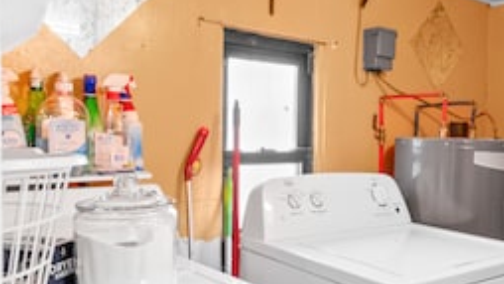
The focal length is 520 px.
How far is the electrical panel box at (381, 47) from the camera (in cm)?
305.1
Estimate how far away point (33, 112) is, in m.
1.952
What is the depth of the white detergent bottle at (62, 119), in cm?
191.0
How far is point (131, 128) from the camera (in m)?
2.133
